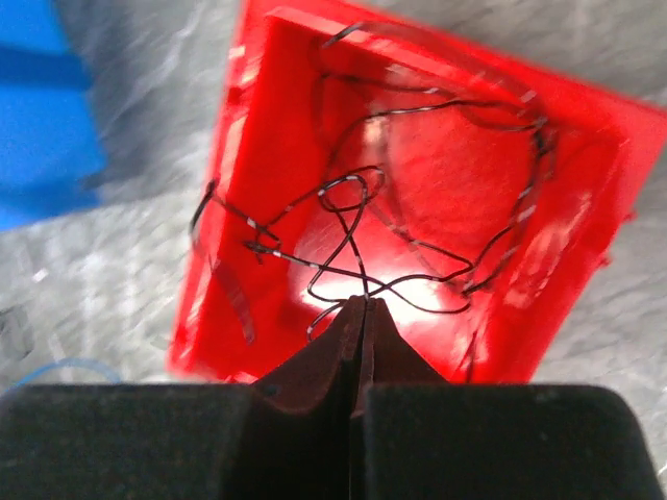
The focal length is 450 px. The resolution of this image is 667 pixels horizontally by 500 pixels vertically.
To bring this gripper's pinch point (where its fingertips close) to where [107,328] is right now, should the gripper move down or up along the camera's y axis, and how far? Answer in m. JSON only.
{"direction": "down", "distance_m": 0.031}

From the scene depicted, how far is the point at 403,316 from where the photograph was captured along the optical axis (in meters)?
0.219

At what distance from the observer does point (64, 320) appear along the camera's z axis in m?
0.306

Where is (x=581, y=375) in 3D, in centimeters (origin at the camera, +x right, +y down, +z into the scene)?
(11.9, 6.1, 20.5)

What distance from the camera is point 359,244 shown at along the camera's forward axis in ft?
0.700

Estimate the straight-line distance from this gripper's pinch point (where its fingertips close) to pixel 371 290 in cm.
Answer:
7.0

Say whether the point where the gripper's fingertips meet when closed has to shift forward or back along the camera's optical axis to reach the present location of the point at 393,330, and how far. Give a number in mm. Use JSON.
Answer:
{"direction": "back", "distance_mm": 40}

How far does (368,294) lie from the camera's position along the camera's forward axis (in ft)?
0.721

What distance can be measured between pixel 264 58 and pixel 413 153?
0.084m

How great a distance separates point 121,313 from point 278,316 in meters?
0.120

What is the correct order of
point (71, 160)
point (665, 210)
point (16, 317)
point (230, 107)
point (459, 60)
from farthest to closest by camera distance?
point (16, 317) > point (71, 160) > point (665, 210) > point (230, 107) > point (459, 60)

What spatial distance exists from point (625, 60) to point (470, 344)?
13.8cm

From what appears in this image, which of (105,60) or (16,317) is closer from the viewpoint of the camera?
(105,60)

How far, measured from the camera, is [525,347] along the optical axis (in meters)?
0.142

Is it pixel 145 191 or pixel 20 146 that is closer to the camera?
pixel 20 146

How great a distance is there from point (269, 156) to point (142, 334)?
17.9 centimetres

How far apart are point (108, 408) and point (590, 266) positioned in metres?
0.123

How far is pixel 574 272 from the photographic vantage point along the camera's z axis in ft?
0.404

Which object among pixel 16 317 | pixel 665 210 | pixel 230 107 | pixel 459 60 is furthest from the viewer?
pixel 16 317

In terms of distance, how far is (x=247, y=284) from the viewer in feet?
0.616

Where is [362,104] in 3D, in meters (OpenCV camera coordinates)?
(0.013, -0.062, 0.193)

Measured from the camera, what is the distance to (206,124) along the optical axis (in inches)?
9.17

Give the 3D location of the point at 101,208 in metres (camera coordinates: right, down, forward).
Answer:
(-0.130, -0.023, 0.270)

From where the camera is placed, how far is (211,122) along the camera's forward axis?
23.2cm

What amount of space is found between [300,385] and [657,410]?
0.206 meters

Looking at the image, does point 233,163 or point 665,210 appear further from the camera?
point 665,210

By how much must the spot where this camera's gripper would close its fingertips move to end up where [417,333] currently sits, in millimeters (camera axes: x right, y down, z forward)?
(31, 23, 71)
